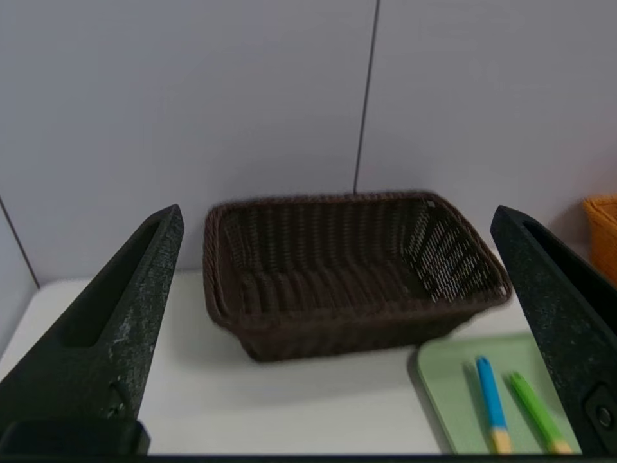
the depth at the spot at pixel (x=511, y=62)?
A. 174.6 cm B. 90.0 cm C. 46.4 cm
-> C.
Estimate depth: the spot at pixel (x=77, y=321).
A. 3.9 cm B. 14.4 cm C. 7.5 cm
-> C.
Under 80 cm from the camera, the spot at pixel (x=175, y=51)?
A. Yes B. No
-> A.
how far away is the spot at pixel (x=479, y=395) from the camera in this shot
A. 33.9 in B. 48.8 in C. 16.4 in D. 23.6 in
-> C.
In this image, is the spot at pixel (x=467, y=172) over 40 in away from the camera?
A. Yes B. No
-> B.
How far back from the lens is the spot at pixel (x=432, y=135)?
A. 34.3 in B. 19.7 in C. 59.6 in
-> B.
